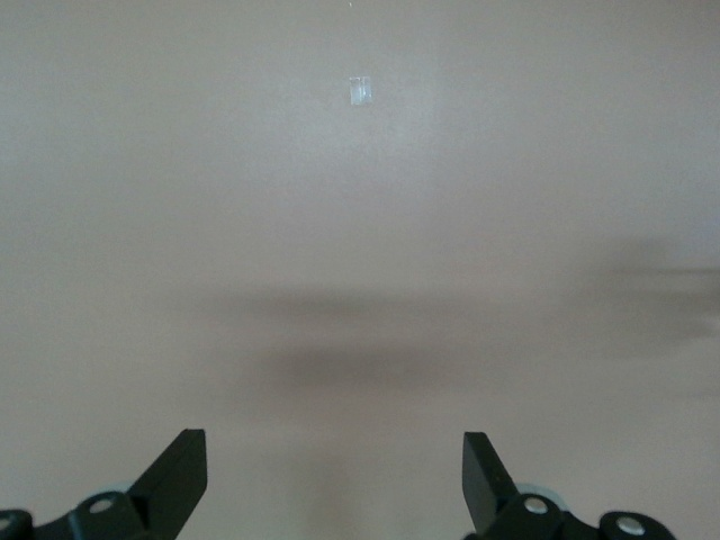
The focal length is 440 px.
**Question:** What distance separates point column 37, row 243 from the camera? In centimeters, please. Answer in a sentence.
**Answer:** Relative to the camera, point column 37, row 243 sits at a depth of 54 centimetres.

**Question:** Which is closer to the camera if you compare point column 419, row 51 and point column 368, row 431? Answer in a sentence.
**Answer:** Looking at point column 419, row 51 and point column 368, row 431, the camera sits closer to point column 419, row 51.

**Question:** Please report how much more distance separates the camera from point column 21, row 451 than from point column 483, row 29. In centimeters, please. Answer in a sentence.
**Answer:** With point column 483, row 29 set to zero depth, point column 21, row 451 sits at 10 centimetres.

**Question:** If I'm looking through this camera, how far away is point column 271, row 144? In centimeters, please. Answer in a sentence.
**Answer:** In camera coordinates, point column 271, row 144 has a depth of 51 centimetres.

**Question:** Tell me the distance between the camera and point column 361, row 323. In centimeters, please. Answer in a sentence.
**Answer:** The distance from the camera to point column 361, row 323 is 56 centimetres.

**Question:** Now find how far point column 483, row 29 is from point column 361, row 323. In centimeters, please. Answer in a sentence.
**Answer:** The estimated distance from point column 483, row 29 to point column 361, row 323 is 37 centimetres.

